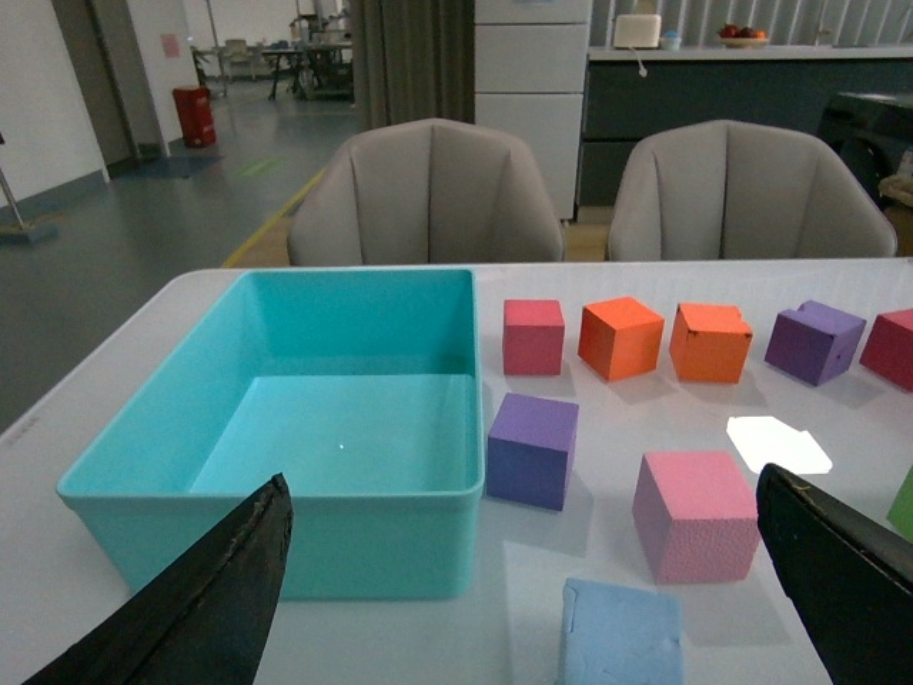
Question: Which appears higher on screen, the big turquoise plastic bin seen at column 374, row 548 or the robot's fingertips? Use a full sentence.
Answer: The robot's fingertips are higher in the picture.

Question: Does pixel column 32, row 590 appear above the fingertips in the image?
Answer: No.

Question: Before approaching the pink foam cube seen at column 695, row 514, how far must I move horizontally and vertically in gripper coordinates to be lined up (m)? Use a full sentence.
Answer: To line the gripper up with the pink foam cube seen at column 695, row 514 in its own frame, it should move 0.135 meters to the right and 0.186 meters down.

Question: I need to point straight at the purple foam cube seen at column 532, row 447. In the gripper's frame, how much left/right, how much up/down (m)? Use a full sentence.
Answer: To line the gripper up with the purple foam cube seen at column 532, row 447 in its own frame, it should move 0.045 meters to the right and 0.187 meters down.

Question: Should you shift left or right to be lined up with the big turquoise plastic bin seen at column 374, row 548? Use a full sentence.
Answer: Relative to my fingers, the big turquoise plastic bin seen at column 374, row 548 is on my left.

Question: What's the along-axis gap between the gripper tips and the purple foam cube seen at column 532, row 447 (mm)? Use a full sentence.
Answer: The approach depth from the fingertips to the purple foam cube seen at column 532, row 447 is about 232 millimeters.

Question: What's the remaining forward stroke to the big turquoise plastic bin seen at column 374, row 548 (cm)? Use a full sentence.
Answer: The forward distance from the fingertips along the gripper's pointing direction to the big turquoise plastic bin seen at column 374, row 548 is 14.9 centimeters.

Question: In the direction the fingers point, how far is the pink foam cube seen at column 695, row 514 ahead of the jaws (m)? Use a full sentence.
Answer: The pink foam cube seen at column 695, row 514 lies ahead of the gripper tips, along the gripper axis, by 0.168 meters.

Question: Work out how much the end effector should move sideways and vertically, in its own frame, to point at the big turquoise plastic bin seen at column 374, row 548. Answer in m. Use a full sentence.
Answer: The sideways and vertical offset from the gripper's axis to the big turquoise plastic bin seen at column 374, row 548 is 0.055 meters to the left and 0.192 meters down.

